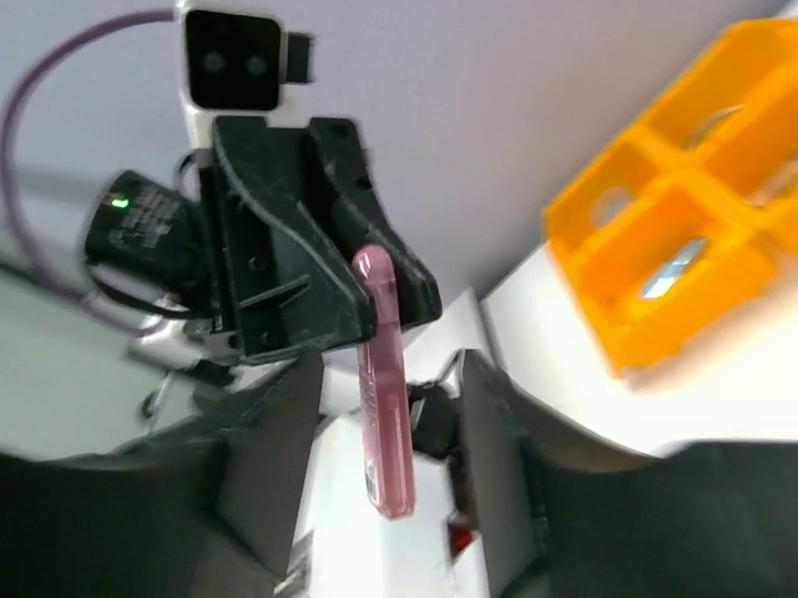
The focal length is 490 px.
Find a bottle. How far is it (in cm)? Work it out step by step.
Position in the image: (383, 385)
Opposite edges: (376, 245), (392, 519)
Span in the image = √((392 - 376)² + (519 - 245)²) = 274 px
Physical span ≈ 8.5 cm
Depth = focal length · physical span / span in the image = 490 · 8.5 / 274 = 15.2 cm
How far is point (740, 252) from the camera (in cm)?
40.2
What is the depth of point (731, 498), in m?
0.031
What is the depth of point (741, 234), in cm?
39.7
